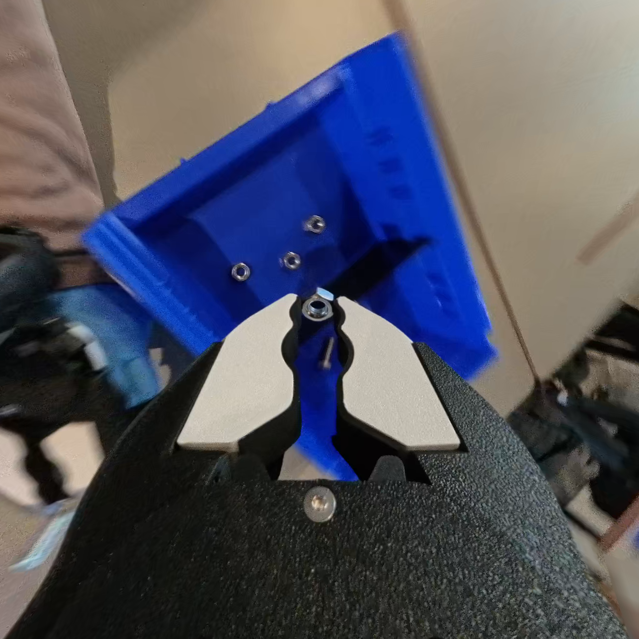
farthest of point (477, 387) and point (531, 411): point (531, 411)
range to point (416, 194) (mm): 223
closer one (point (358, 309), point (25, 25)): point (358, 309)
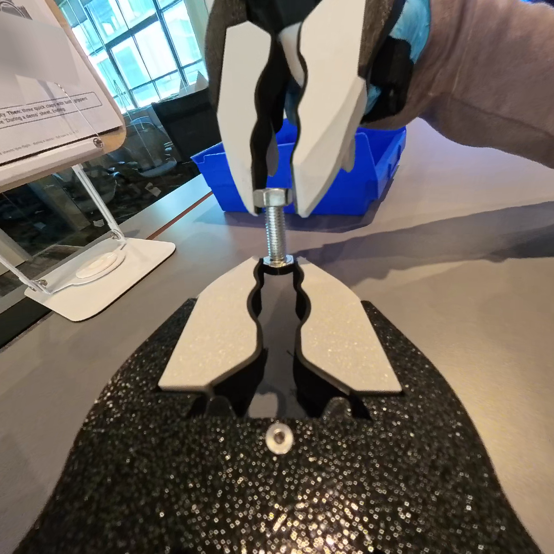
farthest of point (124, 153) and point (277, 417): point (124, 153)
range to point (61, 373) (mm): 228
closer one (point (102, 59), point (18, 230)): point (18, 230)
